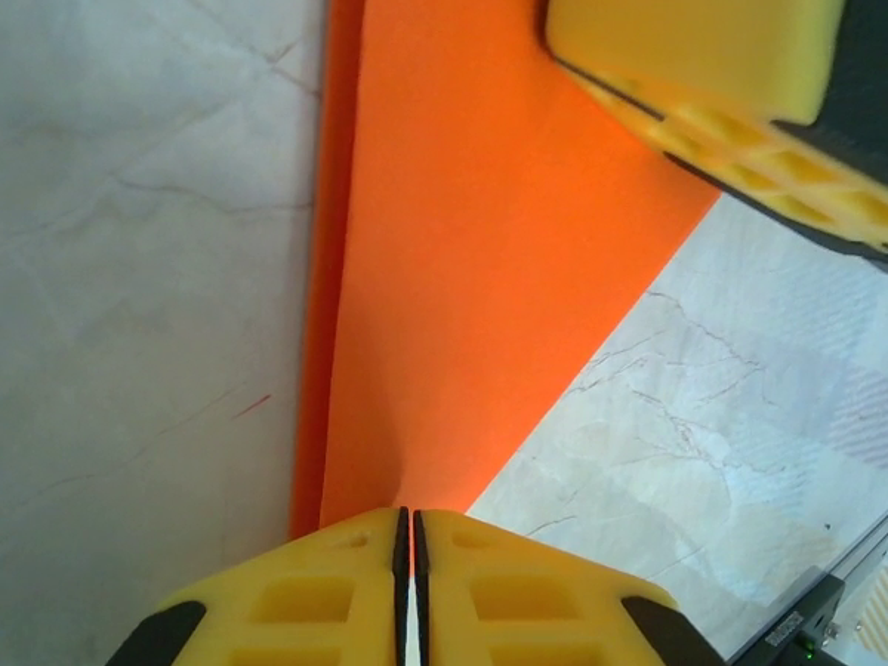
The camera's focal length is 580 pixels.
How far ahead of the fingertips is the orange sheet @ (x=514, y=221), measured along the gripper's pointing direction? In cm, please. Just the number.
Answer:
2.8
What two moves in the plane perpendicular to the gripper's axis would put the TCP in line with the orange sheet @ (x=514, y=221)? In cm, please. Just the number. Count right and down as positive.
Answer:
1.8, -4.4
